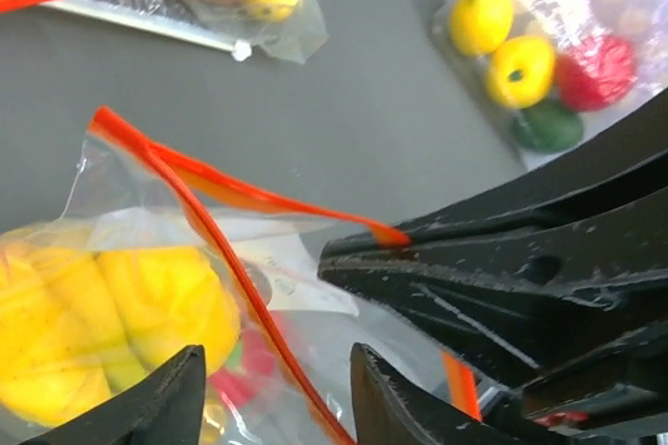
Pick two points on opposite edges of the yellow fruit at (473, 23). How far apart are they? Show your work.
Actual size ≈ 6.8 cm
Edges: (449, 23), (511, 23)
Size in the image = 511 - 449 = 62 px
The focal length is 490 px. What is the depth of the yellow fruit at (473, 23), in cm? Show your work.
Distance = focal length * actual size / size in the image = 490 * 6.8 / 62 = 53.7 cm
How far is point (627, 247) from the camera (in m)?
0.10
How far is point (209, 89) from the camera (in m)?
0.41
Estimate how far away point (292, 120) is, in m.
0.45
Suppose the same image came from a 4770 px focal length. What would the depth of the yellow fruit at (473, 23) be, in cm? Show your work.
Distance = focal length * actual size / size in the image = 4770 * 6.8 / 62 = 523.2 cm
